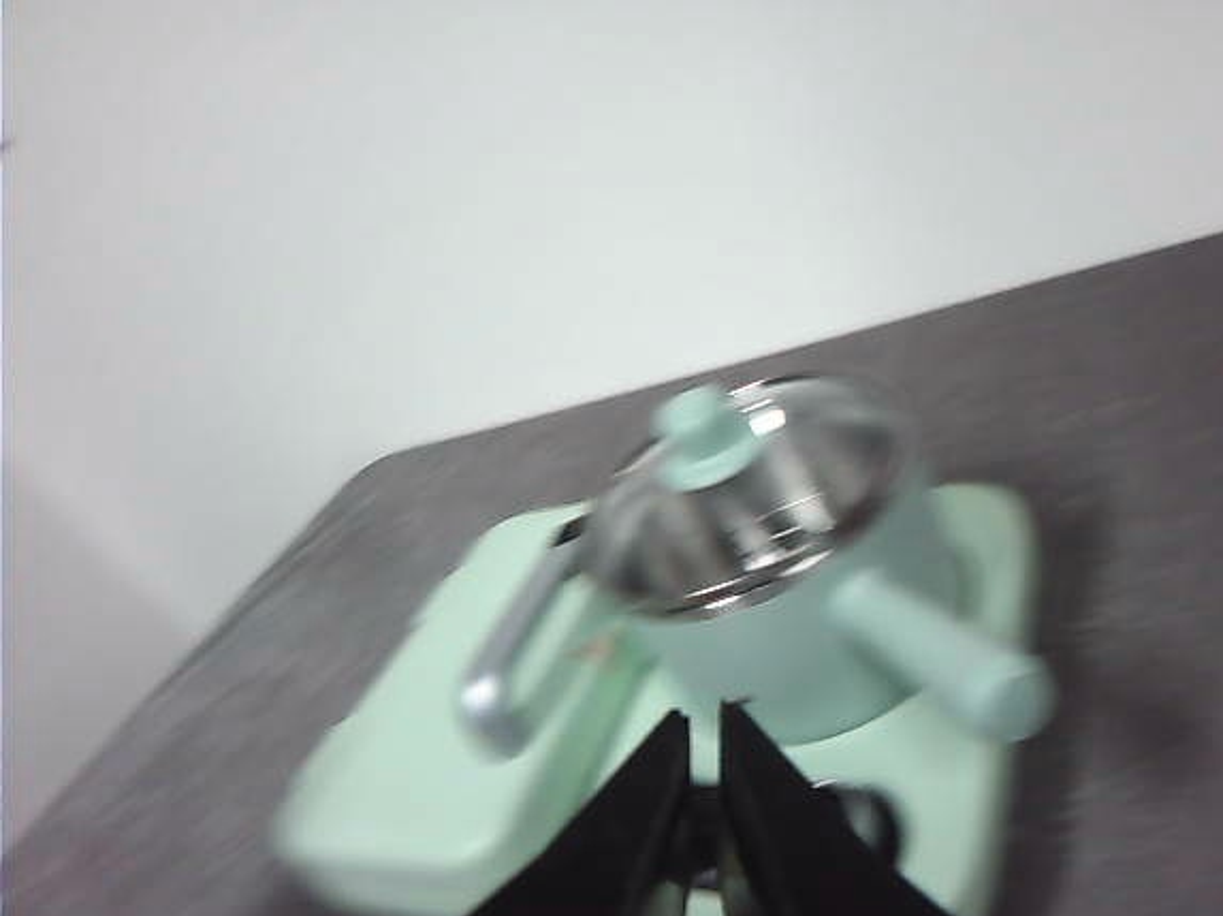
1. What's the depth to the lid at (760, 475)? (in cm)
42.5
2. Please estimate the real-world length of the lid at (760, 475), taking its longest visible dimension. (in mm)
146
